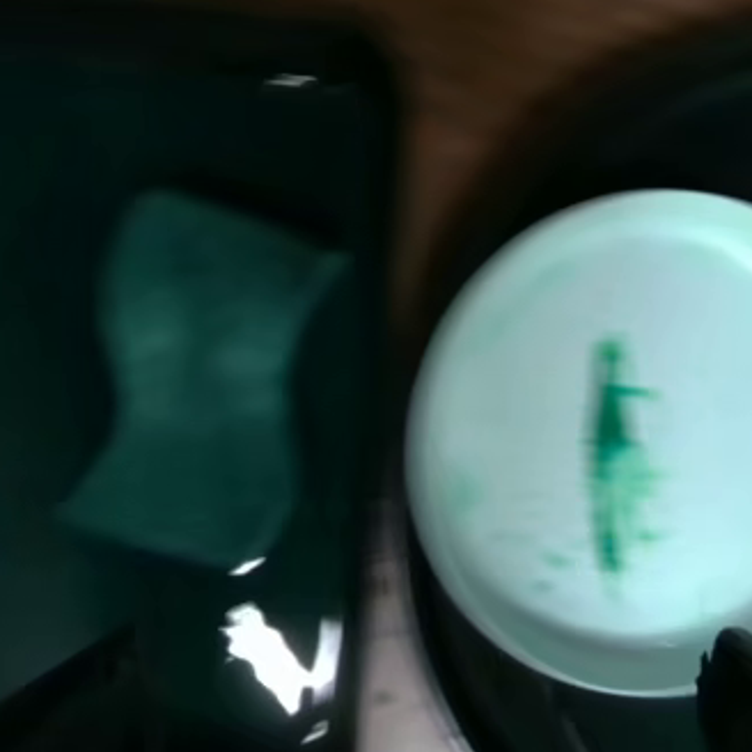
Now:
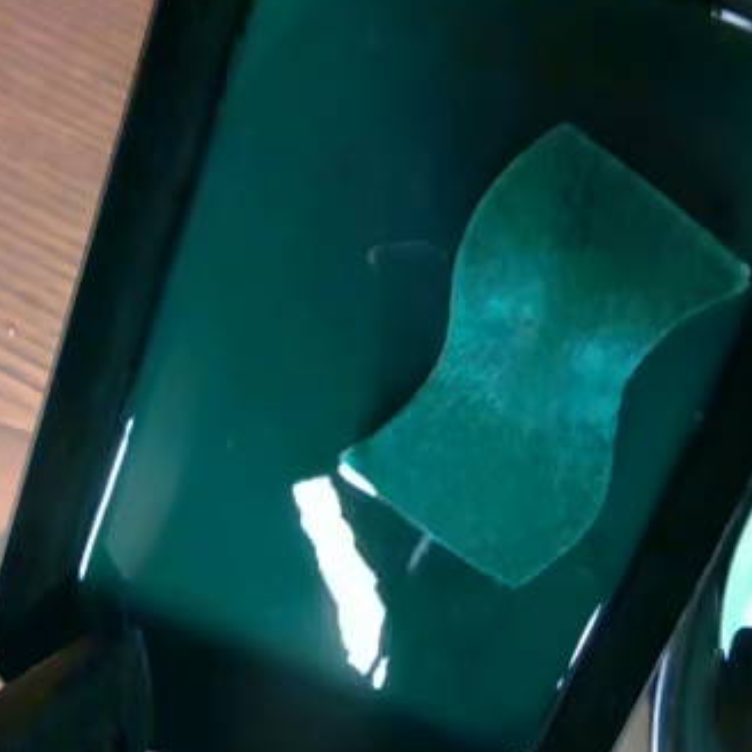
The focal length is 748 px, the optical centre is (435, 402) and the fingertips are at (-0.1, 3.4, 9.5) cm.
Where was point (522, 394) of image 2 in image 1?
[190, 410]
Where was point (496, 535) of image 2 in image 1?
[207, 528]
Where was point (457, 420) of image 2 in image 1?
[145, 446]
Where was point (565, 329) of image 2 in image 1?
[204, 346]
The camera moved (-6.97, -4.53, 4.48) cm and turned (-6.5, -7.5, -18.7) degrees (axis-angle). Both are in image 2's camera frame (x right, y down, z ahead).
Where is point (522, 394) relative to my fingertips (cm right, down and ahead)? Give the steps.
In image 1: (190, 410)
Lens distortion: small
Corrected for the turn = (190, 410) rotated by (6.5, 7.5, 18.7) degrees = (315, 266)
Disparity in x = 315 - 522 = -207 px
Pixels from centre = 315 - 435 = -120 px
Depth = (focal length * move right - pixels from centre * move ahead) / disparity = (748 * (-6.97) - (-120) * 4.48) / (-207) = (-5213.56 - (-537.6)) / (-207) = -4675.96 / (-207) = 22.6 cm
Right of the camera = (x - centre x) * depth / focal length = (522 - 435) * 22.6 / 748 = 2.6 cm
Down from the camera = (y - centre y) * depth / focal length = (394 - 402) * 22.6 / 748 = -0.2 cm
Offset = (right, down, depth) - fingertips = (2.6, -0.2, 22.6) - (-0.1, 3.4, 9.5) = (2.7, -3.6, 13.1) cm
Is that point where the fingertips would close? no
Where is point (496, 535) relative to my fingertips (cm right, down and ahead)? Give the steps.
In image 1: (207, 528)
Lens distortion: small
Corrected for the turn = (207, 528) rotated by (6.5, 7.5, 18.7) degrees = (297, 380)
Disparity in x = 297 - 496 = -199 px
Pixels from centre = 297 - 435 = -138 px
Depth = (focal length * move right - pixels from centre * move ahead) / disparity = (748 * (-6.97) - (-138) * 4.48) / (-199) = (-5213.56 - (-618.24)) / (-199) = -4595.32 / (-199) = 23.1 cm
Right of the camera = (x - centre x) * depth / focal length = (496 - 435) * 23.1 / 748 = 1.9 cm
Down from the camera = (y - centre y) * depth / focal length = (535 - 402) * 23.1 / 748 = 4.1 cm
Offset = (right, down, depth) - fingertips = (1.9, 4.1, 23.1) - (-0.1, 3.4, 9.5) = (2.0, 0.7, 13.6) cm
Is that point where the fingertips would close? no
